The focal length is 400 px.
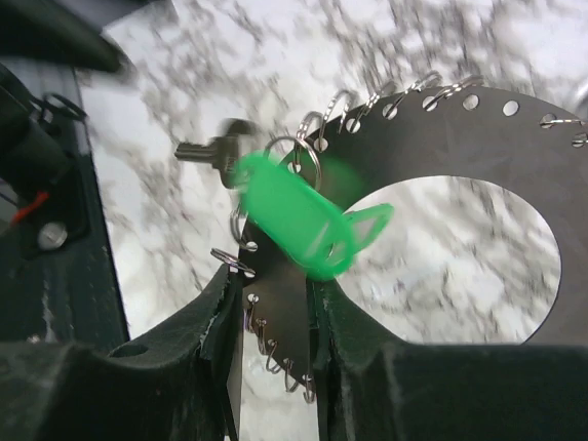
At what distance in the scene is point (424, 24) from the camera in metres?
0.427

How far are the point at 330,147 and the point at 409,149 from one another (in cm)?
2.4

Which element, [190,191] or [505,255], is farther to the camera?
[190,191]

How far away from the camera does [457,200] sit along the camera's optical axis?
32.1 centimetres

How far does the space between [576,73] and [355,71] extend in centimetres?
20.1

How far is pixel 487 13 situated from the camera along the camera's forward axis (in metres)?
0.414

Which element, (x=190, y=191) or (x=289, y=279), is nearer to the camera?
(x=289, y=279)

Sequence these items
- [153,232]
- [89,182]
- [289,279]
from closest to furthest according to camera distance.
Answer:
[289,279]
[153,232]
[89,182]

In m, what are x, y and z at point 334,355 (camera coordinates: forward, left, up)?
(0.069, -0.007, -0.023)

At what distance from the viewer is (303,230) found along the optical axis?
0.121m

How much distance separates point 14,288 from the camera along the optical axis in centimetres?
37.2

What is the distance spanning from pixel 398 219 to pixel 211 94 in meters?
0.254

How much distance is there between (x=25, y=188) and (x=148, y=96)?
0.537 ft

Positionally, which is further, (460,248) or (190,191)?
(190,191)

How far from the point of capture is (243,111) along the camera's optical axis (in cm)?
42.2

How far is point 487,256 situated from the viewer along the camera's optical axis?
29.4 cm

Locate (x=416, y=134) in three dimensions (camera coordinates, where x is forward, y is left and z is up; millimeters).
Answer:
(118, -36, 25)

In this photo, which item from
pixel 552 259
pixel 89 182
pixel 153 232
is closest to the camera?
pixel 552 259

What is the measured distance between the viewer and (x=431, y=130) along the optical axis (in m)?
0.118

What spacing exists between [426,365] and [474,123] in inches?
3.99

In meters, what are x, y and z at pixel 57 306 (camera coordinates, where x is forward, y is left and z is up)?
(0.354, 0.208, -0.076)

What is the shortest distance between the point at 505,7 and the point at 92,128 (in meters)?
0.469

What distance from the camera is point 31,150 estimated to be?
1.257 ft
